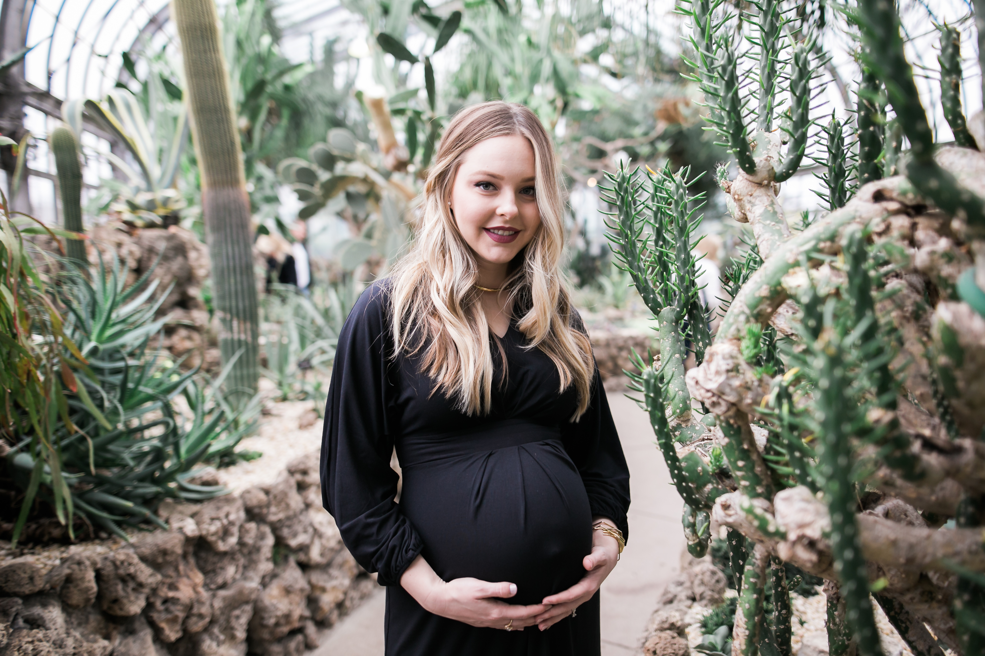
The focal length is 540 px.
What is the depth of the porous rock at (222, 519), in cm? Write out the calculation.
Edge pixels: (222, 496), (222, 552)
Real size ≈ 23.2 cm
Apparent size = 552 − 496 = 56 px
Depth = focal length × real size ÷ apparent size = 540 × 23.2 ÷ 56 = 223.7 cm
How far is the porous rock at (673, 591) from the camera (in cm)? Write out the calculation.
Edge pixels: (658, 600), (694, 600)
Real size ≈ 13.9 cm
Apparent size = 694 − 658 = 36 px
Depth = focal length × real size ÷ apparent size = 540 × 13.9 ÷ 36 = 208.5 cm
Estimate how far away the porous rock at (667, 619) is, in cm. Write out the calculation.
Edge pixels: (647, 625), (686, 625)
Real size ≈ 12.8 cm
Apparent size = 686 − 647 = 39 px
Depth = focal length × real size ÷ apparent size = 540 × 12.8 ÷ 39 = 177.2 cm
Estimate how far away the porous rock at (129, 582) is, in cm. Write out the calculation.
Edge pixels: (129, 549), (129, 616)
Real size ≈ 22.6 cm
Apparent size = 616 − 549 = 67 px
Depth = focal length × real size ÷ apparent size = 540 × 22.6 ÷ 67 = 182.1 cm
